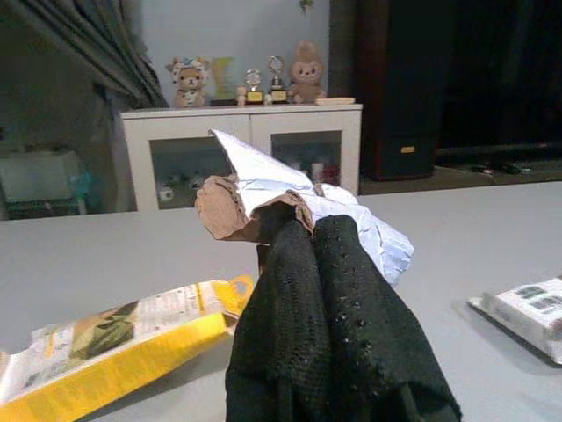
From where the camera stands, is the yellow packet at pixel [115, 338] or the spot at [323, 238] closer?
The spot at [323, 238].
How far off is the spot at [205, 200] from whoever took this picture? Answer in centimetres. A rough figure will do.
Around 13 cm.
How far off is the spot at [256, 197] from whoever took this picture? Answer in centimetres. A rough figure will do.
Around 12 cm.
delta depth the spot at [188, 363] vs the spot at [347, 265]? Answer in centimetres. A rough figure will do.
Around 25 cm.
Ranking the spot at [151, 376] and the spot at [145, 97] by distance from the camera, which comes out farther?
The spot at [145, 97].
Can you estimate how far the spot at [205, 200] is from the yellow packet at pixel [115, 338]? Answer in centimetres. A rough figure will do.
Around 22 cm.
